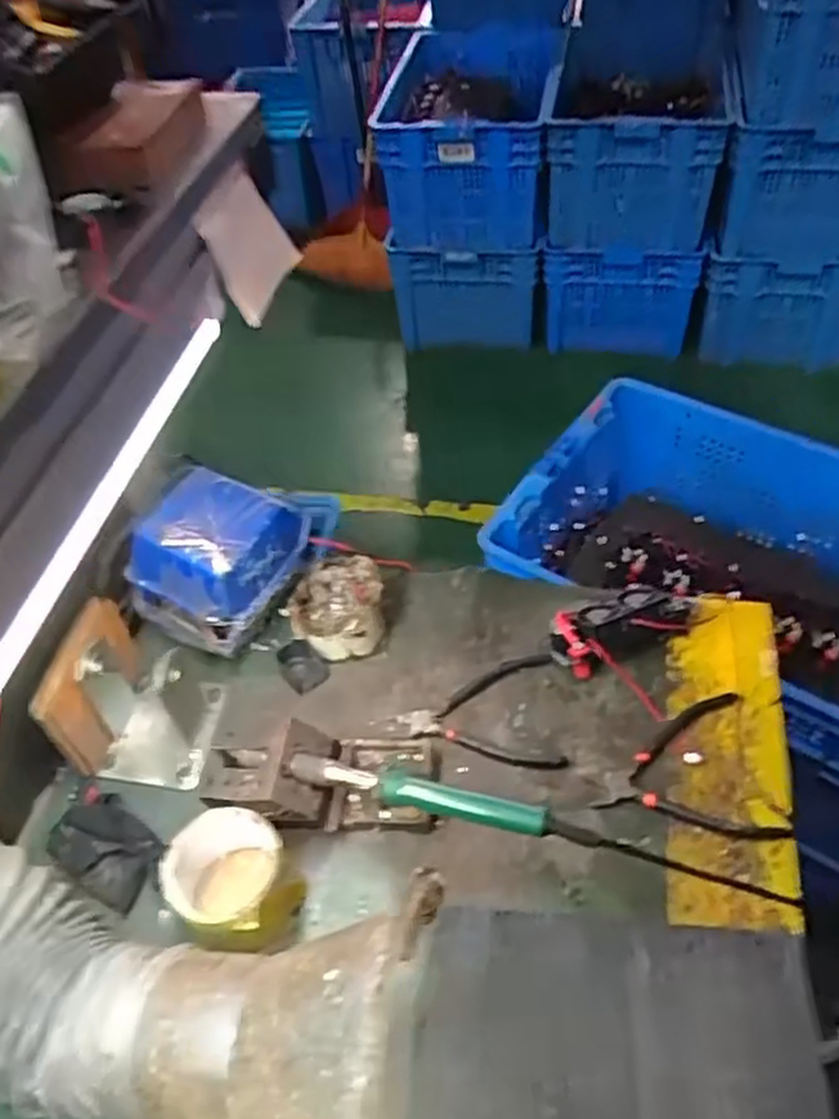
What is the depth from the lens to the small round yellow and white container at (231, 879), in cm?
61.6
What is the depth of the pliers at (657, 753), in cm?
67.7
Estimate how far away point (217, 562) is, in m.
0.705
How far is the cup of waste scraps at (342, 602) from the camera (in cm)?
78.7
